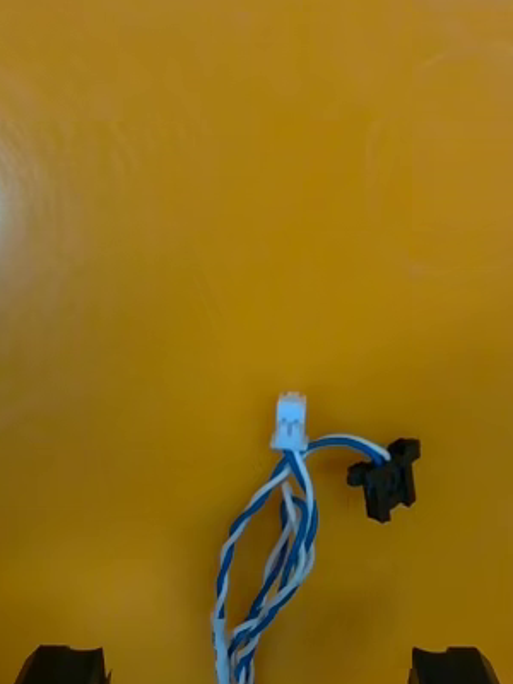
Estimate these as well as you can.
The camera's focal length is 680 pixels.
Query: What's the 3D distance the spot at (443, 2) to the spot at (118, 332) in centimetres? Round it.
Result: roughly 7 centimeters
Query: Is it the case that the spot at (163, 19) is closer to the camera than the spot at (229, 479)? Write 1 for yes and 0 for no.
Result: 1
Query: What's the distance from my viewpoint to the spot at (315, 86) in centimetres? Round it.
Result: 10 centimeters or so.
